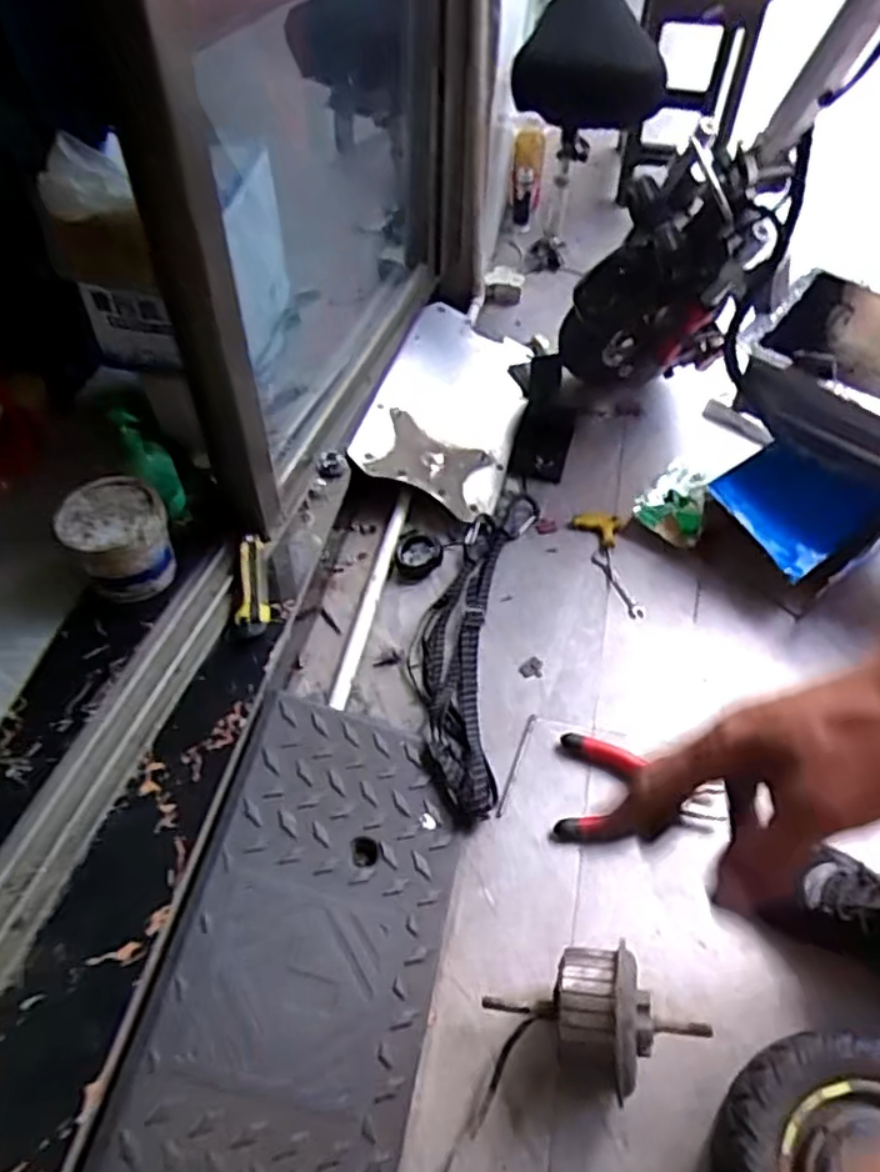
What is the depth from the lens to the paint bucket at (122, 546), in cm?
95.0
